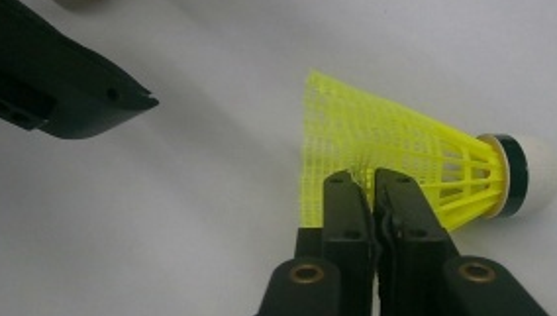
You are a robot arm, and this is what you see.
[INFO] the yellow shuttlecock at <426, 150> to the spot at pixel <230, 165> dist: 8 cm.
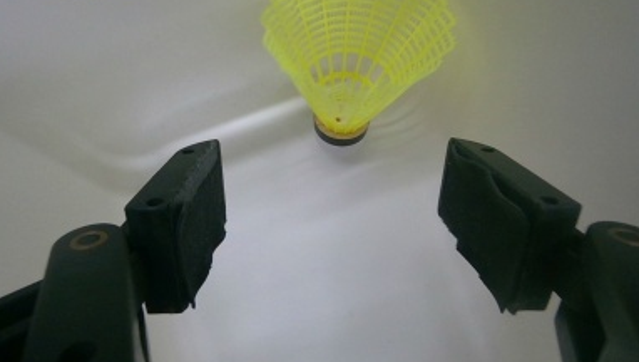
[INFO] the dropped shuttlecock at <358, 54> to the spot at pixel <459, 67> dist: 8 cm.
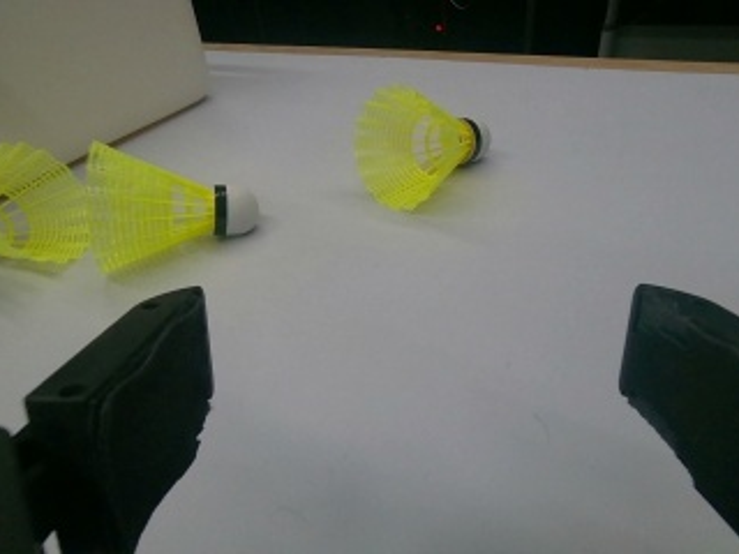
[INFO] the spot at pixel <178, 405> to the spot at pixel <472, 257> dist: 18 cm.
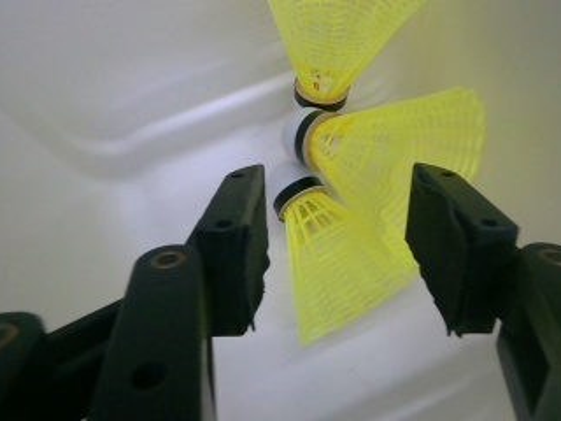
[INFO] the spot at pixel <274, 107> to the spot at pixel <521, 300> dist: 16 cm.
